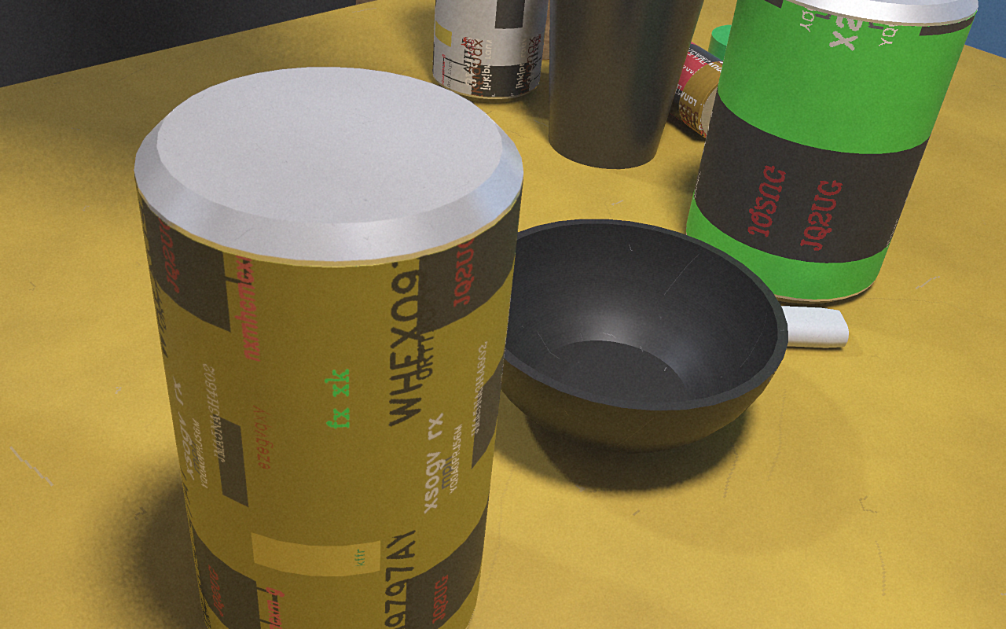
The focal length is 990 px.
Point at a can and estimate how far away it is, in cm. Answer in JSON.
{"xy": [332, 340], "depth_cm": 15.5}
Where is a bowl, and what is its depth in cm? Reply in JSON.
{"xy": [635, 335], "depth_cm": 32.4}
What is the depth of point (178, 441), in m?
0.190
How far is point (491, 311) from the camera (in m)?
0.172
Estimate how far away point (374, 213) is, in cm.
15.0
